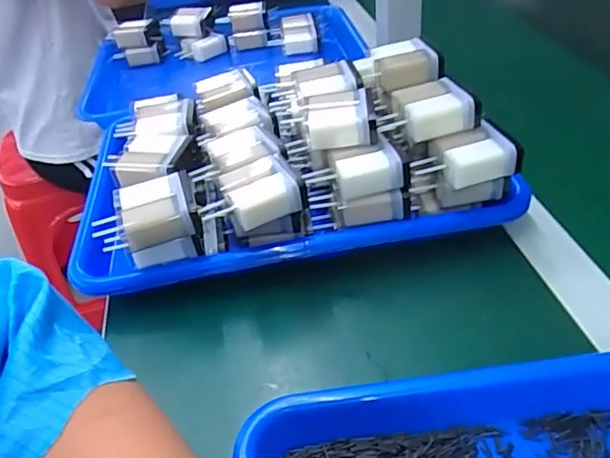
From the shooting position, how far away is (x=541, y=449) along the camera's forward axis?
27.2 cm

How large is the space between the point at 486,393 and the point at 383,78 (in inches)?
10.07

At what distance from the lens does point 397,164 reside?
0.357m

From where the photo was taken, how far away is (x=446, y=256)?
39.3 cm

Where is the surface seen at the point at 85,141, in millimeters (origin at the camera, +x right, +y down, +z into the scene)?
(-380, -152, 935)

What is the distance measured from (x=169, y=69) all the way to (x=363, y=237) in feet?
1.549

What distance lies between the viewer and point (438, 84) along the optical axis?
0.379 m

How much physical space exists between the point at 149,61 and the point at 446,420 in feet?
2.010

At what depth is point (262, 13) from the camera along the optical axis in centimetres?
70.4

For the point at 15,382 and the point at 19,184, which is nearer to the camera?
the point at 15,382

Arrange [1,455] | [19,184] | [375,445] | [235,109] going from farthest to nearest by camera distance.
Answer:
[19,184], [235,109], [375,445], [1,455]

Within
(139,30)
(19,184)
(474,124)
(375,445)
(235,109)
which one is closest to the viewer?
(375,445)

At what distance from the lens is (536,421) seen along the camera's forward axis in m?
0.284

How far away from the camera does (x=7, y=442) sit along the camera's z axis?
0.220 metres

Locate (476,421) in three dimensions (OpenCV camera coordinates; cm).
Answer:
(9.0, 10.1, 28.3)

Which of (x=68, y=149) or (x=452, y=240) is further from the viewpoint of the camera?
(x=68, y=149)

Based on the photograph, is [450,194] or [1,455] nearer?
[1,455]

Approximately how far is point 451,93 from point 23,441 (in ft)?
1.035

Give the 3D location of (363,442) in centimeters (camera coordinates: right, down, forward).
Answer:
(3.0, 11.1, 28.1)

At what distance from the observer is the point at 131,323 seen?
1.236 ft

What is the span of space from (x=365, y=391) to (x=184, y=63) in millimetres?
564

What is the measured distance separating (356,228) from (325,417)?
136mm

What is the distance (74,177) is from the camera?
1.003 meters
